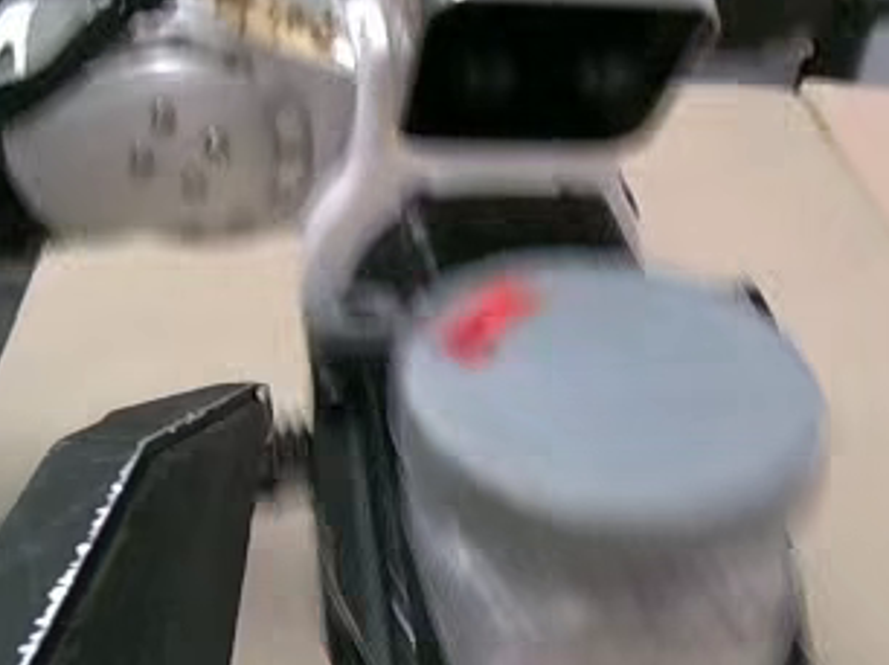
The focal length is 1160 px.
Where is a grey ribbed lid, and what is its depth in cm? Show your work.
Pixel: (599, 402)
Opposite edges: (395, 383), (821, 421)
Apparent size = sqrt((821 - 395)^2 + (421 - 383)^2) = 428 px
True size ≈ 4.3 cm
Depth = focal length * true size / apparent size = 1160 * 4.3 / 428 = 11.7 cm
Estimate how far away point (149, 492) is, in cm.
7.4
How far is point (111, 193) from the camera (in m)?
0.252
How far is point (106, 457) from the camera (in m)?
0.076
